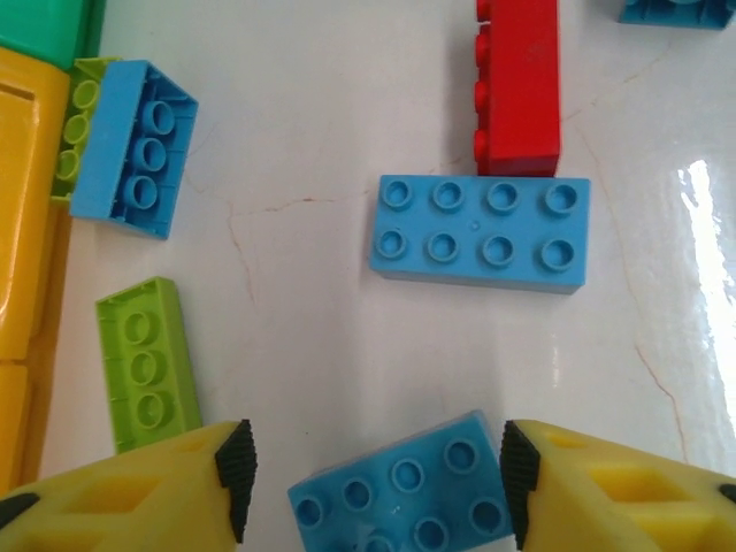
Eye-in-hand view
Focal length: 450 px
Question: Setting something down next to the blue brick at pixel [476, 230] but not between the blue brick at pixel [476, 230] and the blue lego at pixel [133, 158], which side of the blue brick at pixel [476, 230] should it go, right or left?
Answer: Right

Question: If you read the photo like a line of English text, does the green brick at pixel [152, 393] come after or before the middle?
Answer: Before

